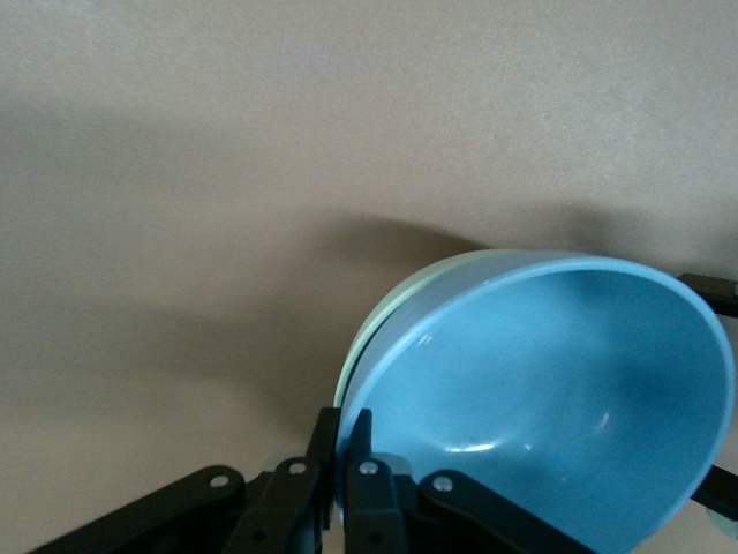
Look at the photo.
farther object (the spot at x=321, y=511 | the spot at x=386, y=388) - The spot at x=386, y=388
which nearer the spot at x=174, y=67 or the spot at x=269, y=304 - The spot at x=174, y=67
measured depth of the spot at x=392, y=184 - 19.8 centimeters
the spot at x=659, y=414 camera distance - 16.6 centimeters
the spot at x=203, y=46 depth value - 17.4 centimeters
the spot at x=659, y=414 ↔ the spot at x=321, y=511 distance - 12.9 centimeters
the spot at x=203, y=46 distance from the spot at x=269, y=304 - 11.1 centimeters
